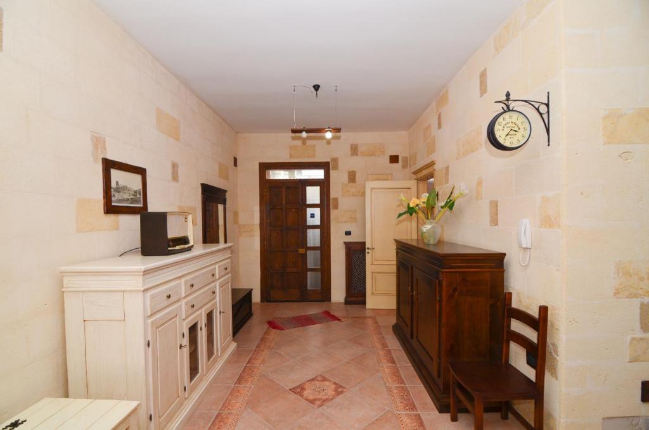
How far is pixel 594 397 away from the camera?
1.75 meters

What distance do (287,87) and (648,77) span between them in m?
3.01

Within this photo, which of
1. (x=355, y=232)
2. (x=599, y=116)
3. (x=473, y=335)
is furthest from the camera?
(x=355, y=232)

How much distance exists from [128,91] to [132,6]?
0.62m

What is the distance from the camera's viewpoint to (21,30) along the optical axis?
5.12ft

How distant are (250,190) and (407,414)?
4239 mm

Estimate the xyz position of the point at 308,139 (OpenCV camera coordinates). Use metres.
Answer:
(-0.28, -1.39, 5.30)

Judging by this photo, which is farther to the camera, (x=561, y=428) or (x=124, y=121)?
(x=124, y=121)

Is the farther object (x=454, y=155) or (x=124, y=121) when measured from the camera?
(x=454, y=155)

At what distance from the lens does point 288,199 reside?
5398 mm

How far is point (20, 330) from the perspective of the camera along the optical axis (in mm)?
1526

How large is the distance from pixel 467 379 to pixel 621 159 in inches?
65.0

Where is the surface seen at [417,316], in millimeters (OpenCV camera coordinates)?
(938, 1031, 2932)

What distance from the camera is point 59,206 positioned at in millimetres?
1758

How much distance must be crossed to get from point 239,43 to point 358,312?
4031mm

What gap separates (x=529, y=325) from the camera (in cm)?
191

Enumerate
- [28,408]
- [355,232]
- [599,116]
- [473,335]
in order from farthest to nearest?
1. [355,232]
2. [473,335]
3. [599,116]
4. [28,408]

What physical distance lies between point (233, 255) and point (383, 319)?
273cm

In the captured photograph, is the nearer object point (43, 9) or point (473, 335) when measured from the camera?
point (43, 9)

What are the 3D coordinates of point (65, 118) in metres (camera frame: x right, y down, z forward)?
(-1.62, -0.60, 1.82)

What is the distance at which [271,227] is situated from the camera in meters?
5.40

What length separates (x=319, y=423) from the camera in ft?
7.18

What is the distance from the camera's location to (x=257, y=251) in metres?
5.40
